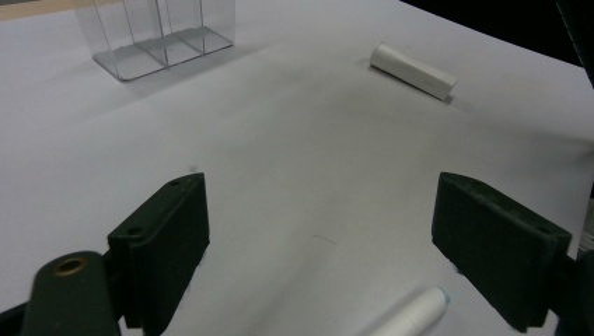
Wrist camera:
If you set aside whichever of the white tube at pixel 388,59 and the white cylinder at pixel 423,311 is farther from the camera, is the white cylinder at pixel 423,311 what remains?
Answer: yes
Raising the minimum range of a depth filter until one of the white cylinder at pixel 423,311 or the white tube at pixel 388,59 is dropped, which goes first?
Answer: the white cylinder
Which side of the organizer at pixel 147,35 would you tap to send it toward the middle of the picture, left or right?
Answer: left
